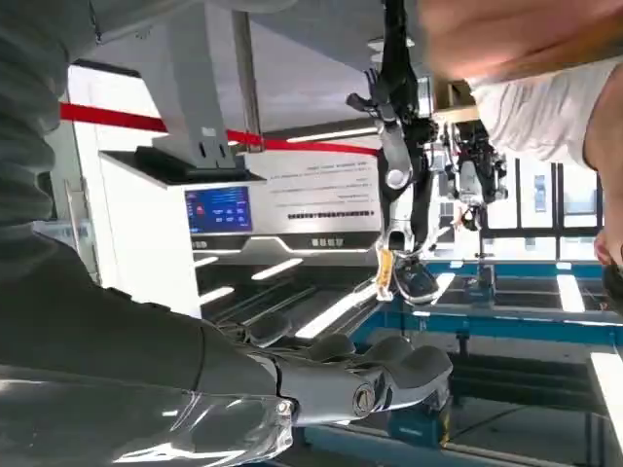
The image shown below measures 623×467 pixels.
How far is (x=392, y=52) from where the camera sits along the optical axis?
1924 millimetres

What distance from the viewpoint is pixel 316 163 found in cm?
829.7

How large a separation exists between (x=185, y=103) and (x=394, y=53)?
1044 millimetres

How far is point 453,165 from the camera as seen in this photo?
436.9 centimetres

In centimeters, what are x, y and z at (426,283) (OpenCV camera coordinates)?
(57.2, 24.8, 205.1)

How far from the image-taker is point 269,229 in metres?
9.069

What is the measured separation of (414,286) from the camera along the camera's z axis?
2.050 meters

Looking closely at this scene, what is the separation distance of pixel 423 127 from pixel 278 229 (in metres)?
7.157

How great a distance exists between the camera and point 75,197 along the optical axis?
3184 mm

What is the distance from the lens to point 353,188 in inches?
313.86

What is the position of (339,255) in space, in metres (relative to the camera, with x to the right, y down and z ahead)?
(0.560, 0.434, 8.315)

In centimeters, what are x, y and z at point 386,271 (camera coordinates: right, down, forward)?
(38.7, 19.6, 212.9)

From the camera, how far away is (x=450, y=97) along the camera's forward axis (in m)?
2.285

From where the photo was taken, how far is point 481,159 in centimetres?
401.8
